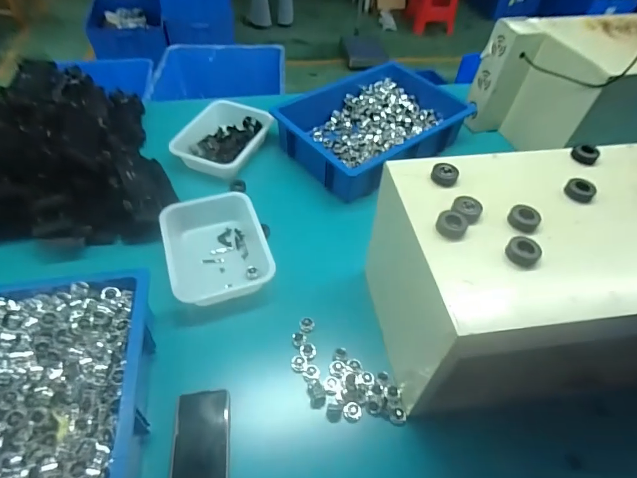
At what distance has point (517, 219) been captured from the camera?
1.686 ft

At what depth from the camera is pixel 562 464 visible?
620 mm

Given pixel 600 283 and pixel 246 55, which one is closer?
pixel 600 283

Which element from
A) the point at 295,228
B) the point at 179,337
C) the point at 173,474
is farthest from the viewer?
the point at 295,228

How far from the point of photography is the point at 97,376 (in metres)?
0.553

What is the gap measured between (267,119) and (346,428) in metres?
0.793

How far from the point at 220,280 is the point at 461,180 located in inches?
18.73

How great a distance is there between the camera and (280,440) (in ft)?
2.489

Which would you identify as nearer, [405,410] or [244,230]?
[405,410]

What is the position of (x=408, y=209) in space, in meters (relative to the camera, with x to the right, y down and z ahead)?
(0.123, -0.040, 0.531)

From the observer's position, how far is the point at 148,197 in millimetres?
813

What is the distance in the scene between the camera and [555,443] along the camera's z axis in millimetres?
637

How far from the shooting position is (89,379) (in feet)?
1.812

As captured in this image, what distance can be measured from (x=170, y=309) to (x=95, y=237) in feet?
0.772

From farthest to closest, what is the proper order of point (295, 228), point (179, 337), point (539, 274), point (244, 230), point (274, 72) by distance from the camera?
point (274, 72)
point (295, 228)
point (244, 230)
point (179, 337)
point (539, 274)

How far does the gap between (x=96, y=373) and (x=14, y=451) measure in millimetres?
128

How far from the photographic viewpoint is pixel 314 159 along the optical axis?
3.067ft

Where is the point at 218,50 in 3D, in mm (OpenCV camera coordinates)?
(-493, -928, 1912)

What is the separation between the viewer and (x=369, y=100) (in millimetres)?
1190

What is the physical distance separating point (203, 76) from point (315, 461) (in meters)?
1.827

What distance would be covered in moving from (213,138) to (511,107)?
0.889m

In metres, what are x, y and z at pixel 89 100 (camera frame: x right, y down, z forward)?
(-0.629, -0.381, 1.071)

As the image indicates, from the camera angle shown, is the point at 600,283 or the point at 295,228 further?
the point at 295,228
